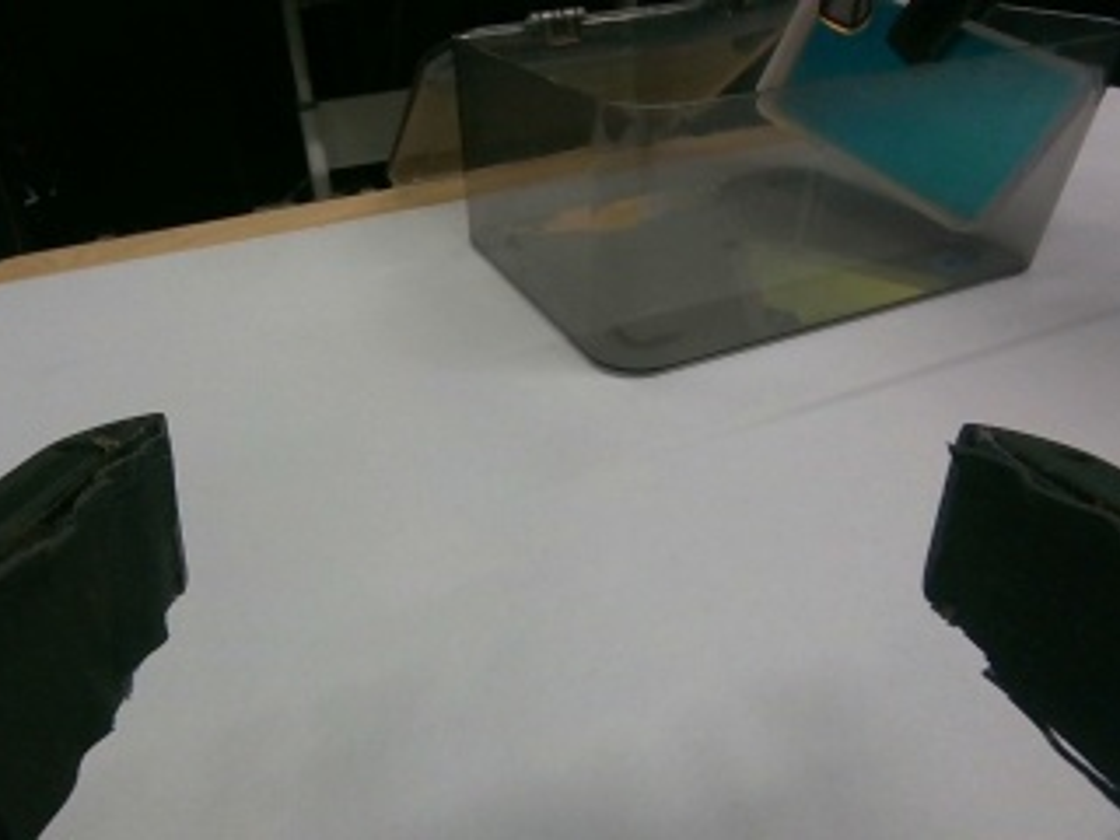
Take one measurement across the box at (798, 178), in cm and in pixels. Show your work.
True span ≈ 25.2 cm
Edges: (468, 201), (1072, 160)
Apparent span = √((1072 - 468)² + (201 - 160)²) = 605 px
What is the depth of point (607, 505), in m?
0.230
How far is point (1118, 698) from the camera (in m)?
0.069
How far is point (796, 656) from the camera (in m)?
0.184
